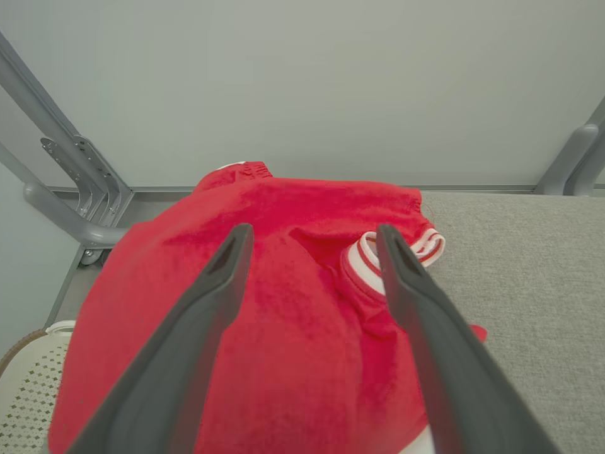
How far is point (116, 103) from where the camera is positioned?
1.593 ft

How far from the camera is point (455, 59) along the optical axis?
0.41 m

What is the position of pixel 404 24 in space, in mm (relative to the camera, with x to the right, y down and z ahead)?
(130, -259, 378)

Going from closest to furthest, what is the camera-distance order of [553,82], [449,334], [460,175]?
[449,334], [553,82], [460,175]

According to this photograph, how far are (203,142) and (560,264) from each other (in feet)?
1.72

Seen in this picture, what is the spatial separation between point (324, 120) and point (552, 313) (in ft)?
1.31

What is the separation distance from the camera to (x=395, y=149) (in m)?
0.54

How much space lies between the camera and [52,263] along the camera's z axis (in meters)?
0.52

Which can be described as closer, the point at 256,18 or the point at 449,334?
the point at 449,334

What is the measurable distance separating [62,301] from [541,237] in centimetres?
69.4

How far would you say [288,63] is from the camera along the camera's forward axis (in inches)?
16.70

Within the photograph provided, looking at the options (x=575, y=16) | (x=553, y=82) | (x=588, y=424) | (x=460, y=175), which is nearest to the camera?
(x=588, y=424)

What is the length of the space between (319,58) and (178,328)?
436mm

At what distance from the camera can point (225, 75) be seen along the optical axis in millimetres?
443

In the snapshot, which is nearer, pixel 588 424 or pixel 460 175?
pixel 588 424

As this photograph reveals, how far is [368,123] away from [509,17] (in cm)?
22.5

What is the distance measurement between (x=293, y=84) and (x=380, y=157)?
0.21 metres

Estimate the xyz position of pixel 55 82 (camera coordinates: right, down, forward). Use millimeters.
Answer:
(-383, -224, 454)

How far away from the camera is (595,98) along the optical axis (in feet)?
1.44

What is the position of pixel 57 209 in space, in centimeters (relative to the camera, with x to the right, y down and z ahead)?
(-42.2, -3.1, 51.9)

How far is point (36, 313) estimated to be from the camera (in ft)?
1.59

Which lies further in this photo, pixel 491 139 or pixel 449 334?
pixel 491 139

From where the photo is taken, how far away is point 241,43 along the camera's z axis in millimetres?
405
